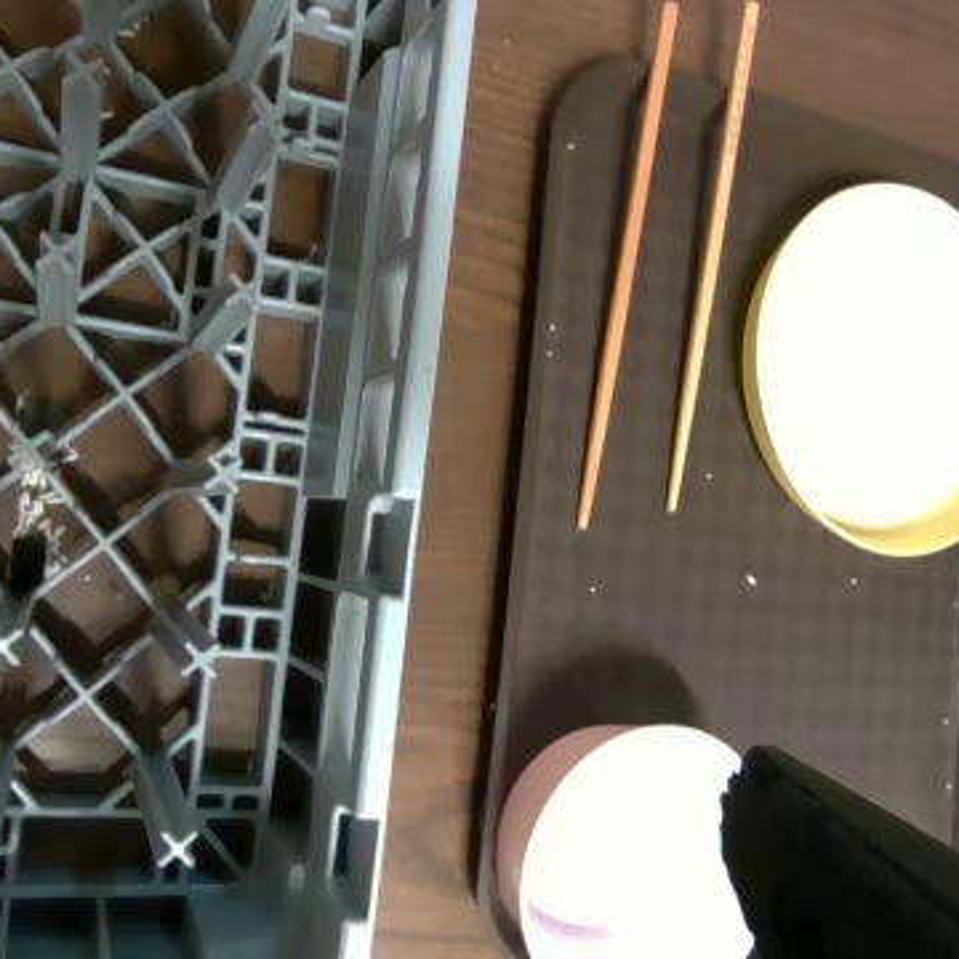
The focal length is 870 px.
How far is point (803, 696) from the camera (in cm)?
42.7
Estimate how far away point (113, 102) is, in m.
0.319
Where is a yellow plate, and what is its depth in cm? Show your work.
Position in the image: (888, 355)
Edges: (888, 185), (888, 552)
Size in the image = 552 - 185 = 367 px
Actual size ≈ 18.3 cm
Distance = focal length * actual size / size in the image = 870 * 18.3 / 367 = 43.4 cm
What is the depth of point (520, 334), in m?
0.381
